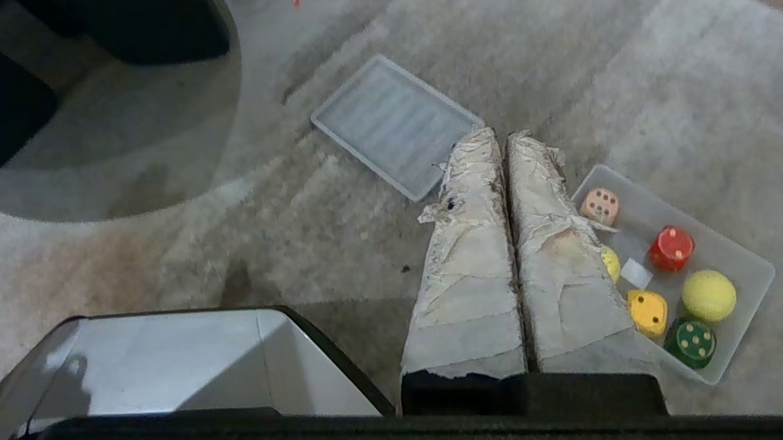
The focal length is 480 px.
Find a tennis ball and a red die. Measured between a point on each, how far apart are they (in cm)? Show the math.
Tennis ball: pixel (708, 296), depth ≈ 61.0 cm
Red die: pixel (672, 248), depth ≈ 64.4 cm
Offset across the image ≈ 6.6 cm
Depth offset = 64.4 - 61.0 = 3.4 cm
Straight-line distance = √(offset across the image² + depth offset²) = √(6.6² + 3.4²) = 7.4 cm
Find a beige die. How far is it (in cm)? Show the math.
Location: (600, 205)
Opposite edges: (584, 196), (618, 213)
Apparent span = √((618 - 584)² + (213 - 196)²) = 38 px
True span ≈ 5.2 cm
Depth = focal length × true span / apparent span = 480 × 5.2 / 38 = 65.7 cm
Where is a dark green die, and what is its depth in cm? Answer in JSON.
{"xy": [691, 342], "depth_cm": 59.3}
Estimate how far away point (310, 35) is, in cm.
96.6
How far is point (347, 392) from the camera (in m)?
0.435
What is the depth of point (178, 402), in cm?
43.5
